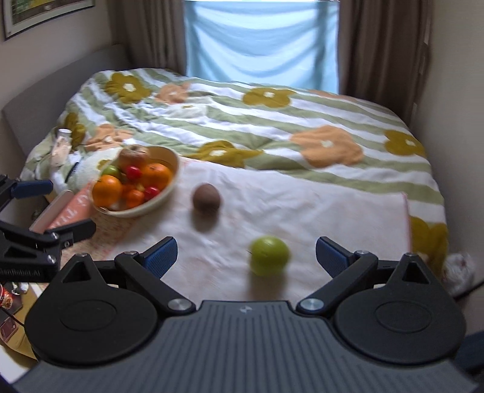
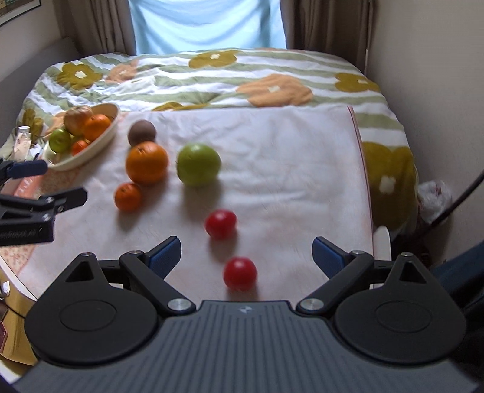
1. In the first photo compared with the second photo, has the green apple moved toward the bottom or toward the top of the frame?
toward the bottom
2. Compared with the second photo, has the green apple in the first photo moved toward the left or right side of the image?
right
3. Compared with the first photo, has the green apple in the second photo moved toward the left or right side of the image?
left
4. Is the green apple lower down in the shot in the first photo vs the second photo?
yes
